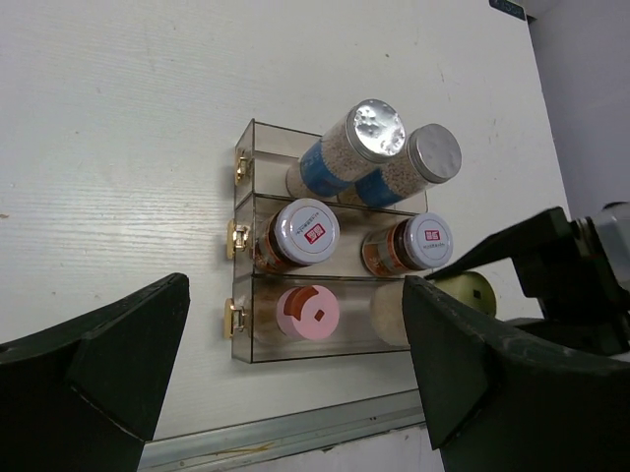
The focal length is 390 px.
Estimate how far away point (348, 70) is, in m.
0.546
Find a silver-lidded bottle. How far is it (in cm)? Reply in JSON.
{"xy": [429, 161], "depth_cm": 36.3}
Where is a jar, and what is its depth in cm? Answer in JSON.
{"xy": [366, 138], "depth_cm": 33.5}
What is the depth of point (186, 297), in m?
0.149
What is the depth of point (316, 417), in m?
0.426
